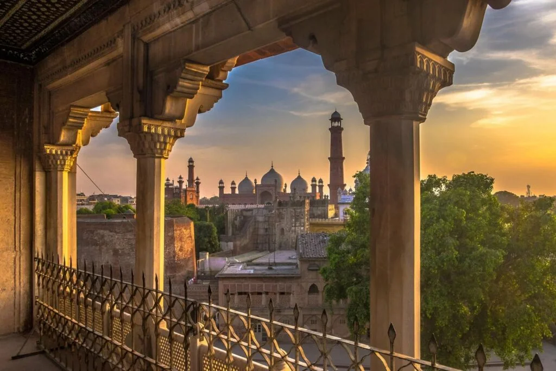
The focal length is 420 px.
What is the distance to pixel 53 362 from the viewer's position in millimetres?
4996

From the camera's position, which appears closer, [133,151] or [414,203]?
[414,203]

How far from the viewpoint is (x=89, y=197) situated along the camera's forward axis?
77.4 metres

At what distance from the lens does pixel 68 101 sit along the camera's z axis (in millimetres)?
5770

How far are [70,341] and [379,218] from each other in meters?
4.05

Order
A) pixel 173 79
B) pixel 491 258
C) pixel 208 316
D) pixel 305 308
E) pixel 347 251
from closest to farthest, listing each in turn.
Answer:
pixel 208 316, pixel 173 79, pixel 491 258, pixel 347 251, pixel 305 308

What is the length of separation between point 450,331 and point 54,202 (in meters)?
10.3

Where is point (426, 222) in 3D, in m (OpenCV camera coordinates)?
(4.25, 1.06, 12.09)

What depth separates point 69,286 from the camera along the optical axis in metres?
4.95

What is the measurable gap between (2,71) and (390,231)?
6018 mm

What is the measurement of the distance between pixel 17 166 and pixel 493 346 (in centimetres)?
1252

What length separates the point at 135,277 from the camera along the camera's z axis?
434 cm

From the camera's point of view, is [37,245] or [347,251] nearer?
[37,245]

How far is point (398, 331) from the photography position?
2355 mm

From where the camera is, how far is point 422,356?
43.5 feet

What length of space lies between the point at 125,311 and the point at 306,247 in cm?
2016

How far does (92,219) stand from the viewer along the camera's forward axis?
2761 centimetres

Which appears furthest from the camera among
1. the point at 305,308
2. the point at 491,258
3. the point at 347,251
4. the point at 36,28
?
the point at 305,308

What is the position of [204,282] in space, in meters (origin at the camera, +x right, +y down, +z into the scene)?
(-5.00, 6.57, 28.70)

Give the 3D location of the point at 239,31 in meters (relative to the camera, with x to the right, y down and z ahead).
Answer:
(-0.32, -1.25, 3.43)

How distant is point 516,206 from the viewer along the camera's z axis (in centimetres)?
1368

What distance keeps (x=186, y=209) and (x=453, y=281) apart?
41404mm

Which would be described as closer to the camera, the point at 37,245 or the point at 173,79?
the point at 173,79
